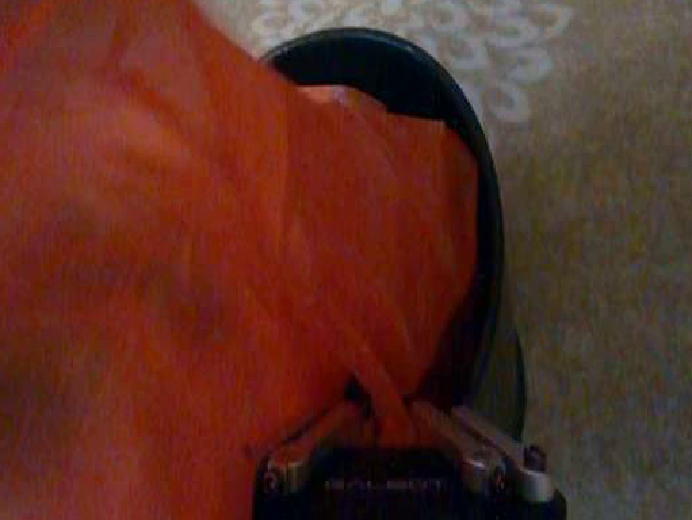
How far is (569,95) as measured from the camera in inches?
18.20

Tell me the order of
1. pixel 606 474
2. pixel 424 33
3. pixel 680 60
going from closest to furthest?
pixel 606 474, pixel 680 60, pixel 424 33

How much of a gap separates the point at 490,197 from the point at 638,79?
0.346 meters

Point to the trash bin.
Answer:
(485, 229)

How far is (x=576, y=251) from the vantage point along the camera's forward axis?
0.418m

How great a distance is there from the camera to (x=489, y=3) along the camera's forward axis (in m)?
0.529

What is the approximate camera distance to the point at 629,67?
1.465 ft

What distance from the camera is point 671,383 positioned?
361mm

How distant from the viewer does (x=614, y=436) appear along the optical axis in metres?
0.365

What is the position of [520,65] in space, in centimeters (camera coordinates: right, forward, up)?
(19.8, 49.3, 16.5)

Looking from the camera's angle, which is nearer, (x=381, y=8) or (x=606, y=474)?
(x=606, y=474)

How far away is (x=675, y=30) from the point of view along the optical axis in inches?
17.26

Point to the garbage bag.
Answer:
(155, 215)

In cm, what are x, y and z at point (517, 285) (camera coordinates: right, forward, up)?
(16.9, 43.0, -1.9)

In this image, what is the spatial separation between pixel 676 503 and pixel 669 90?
0.944 feet

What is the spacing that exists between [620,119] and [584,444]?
0.801 feet

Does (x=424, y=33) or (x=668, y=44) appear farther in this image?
(x=424, y=33)

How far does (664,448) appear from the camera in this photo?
0.350m

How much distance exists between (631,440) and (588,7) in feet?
1.135
